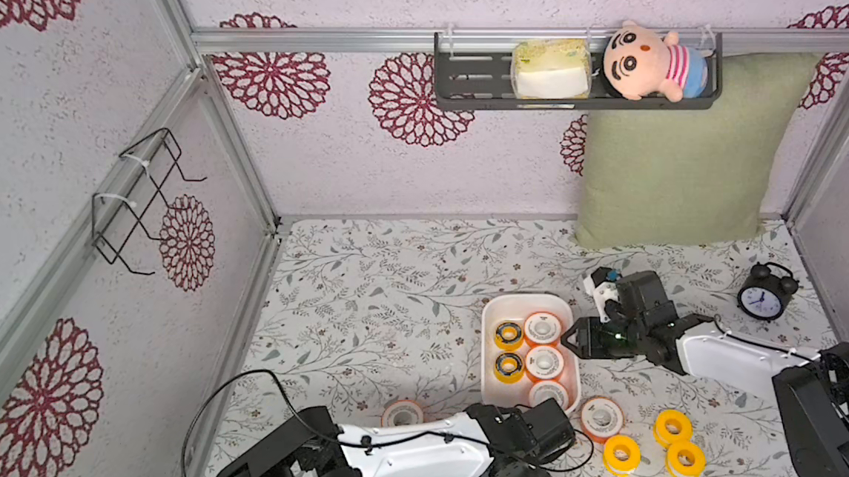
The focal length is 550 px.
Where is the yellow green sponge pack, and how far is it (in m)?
(543, 69), 0.917 m
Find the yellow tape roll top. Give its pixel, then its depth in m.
(671, 426), 0.920 m
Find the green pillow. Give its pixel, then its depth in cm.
(651, 176), 103.2 cm
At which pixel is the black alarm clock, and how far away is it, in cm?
(768, 287), 102.0 cm
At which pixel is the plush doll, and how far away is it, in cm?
(640, 62), 85.9 cm
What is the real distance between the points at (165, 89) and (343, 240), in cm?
43.1
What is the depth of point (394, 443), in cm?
51.3
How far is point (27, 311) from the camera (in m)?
0.624
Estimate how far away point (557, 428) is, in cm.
69.0
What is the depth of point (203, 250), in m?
1.027
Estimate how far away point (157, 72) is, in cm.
89.2
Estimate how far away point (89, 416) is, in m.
0.746
